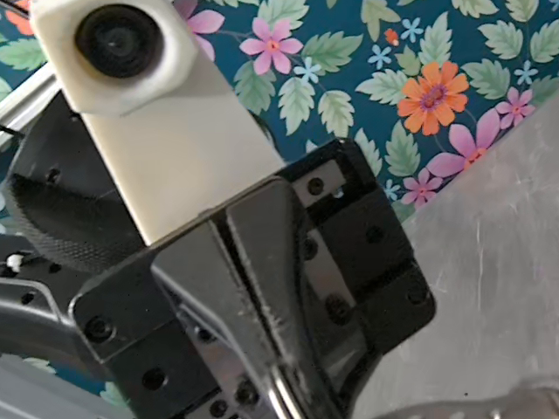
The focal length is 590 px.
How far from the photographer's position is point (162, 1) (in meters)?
0.166

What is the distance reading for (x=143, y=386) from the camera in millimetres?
203

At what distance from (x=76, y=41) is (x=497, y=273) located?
20.47 inches

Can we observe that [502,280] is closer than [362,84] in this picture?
Yes

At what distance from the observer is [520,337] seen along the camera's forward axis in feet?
1.724

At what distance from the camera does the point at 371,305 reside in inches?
8.01

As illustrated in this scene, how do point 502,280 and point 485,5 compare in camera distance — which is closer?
point 502,280

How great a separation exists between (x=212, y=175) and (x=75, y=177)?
3.22 inches

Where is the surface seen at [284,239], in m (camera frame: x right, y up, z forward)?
(0.003, -0.007, 0.166)

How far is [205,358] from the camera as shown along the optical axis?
19.1 centimetres

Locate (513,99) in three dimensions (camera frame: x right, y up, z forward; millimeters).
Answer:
(335, 146, 778)

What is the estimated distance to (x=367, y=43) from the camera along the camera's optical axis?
2.380 ft

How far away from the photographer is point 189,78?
189 mm

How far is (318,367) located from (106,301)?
83 mm

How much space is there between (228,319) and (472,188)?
0.605 meters

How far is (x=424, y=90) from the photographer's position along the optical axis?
29.92 inches

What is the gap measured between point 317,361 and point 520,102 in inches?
29.44

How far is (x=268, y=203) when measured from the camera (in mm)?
183

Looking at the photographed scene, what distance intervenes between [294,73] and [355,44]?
0.275 ft

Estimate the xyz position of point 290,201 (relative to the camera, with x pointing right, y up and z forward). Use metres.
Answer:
(0.005, 0.003, 0.182)

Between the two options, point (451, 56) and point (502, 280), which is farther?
point (451, 56)
